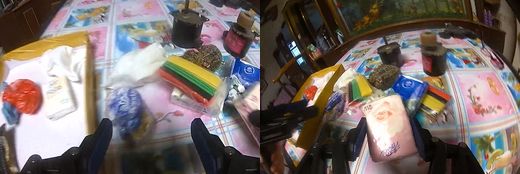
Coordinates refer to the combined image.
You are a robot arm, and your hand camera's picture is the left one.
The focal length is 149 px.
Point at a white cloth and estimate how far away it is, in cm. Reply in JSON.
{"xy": [63, 61], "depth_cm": 22.3}
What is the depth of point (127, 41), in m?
0.301
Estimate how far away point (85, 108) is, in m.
0.157
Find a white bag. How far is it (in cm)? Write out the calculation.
Pixel: (140, 63)
Opposite edges: (106, 79), (166, 56)
Size in pixels = sqrt((166 - 106)^2 + (79 - 56)^2) = 64 px
Physical size: about 9.0 cm
Distance from the camera = focal length * physical size / size in pixels = 149 * 9.0 / 64 = 21.0 cm
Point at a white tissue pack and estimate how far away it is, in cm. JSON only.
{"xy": [60, 98], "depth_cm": 18.3}
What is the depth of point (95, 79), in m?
0.239
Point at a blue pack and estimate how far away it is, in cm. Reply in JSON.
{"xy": [247, 72], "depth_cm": 19.6}
